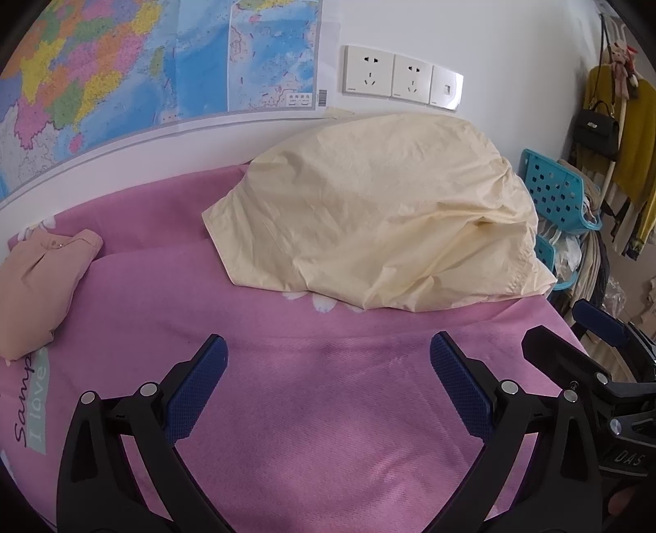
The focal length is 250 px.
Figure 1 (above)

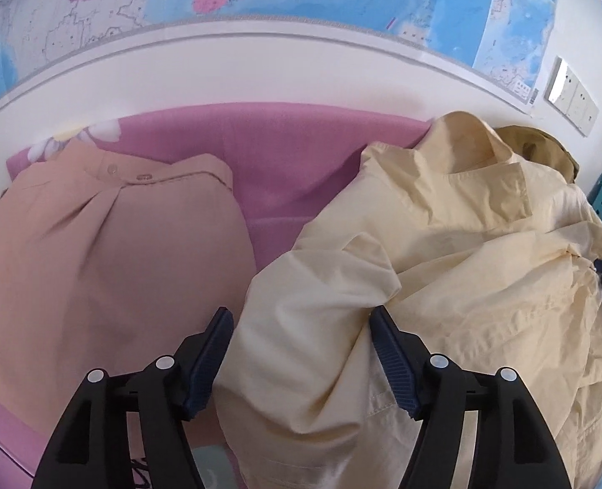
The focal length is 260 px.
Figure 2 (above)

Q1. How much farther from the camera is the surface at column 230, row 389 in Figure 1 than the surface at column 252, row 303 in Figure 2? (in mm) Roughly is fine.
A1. 66mm

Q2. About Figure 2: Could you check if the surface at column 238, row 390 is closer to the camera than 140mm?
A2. yes

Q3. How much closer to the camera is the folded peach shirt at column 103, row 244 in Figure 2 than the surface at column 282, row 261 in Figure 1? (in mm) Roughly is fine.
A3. 131mm

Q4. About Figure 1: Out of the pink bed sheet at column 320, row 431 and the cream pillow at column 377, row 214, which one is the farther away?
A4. the cream pillow

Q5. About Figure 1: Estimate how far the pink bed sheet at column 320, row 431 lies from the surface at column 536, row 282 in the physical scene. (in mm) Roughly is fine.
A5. roughly 288mm

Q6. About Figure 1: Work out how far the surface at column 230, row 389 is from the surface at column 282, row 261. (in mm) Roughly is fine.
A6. roughly 130mm

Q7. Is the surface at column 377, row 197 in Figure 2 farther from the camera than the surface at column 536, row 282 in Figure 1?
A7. no

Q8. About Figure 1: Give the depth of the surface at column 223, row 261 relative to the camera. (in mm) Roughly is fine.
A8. roughly 251mm

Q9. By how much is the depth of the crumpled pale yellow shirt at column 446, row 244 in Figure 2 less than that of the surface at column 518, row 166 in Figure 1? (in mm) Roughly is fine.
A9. 332mm

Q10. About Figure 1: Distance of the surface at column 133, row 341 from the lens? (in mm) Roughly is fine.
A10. roughly 182mm

